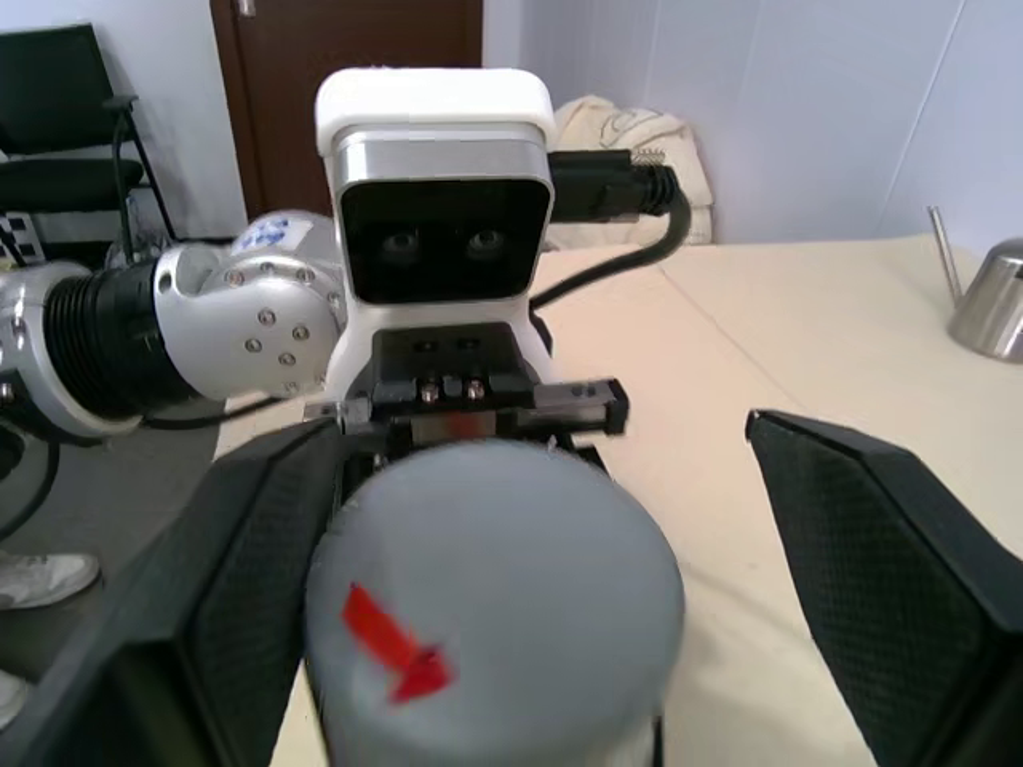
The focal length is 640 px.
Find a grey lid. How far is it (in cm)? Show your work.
Pixel: (505, 552)
Endpoints: (307, 604), (681, 604)
Span in the image = 681 - 307 = 374 px
Real span ≈ 4.7 cm
Distance from the camera = focal length × real span / span in the image = 640 × 4.7 / 374 = 8.0 cm
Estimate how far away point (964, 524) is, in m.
0.064
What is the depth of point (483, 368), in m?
0.143
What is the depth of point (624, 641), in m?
0.073
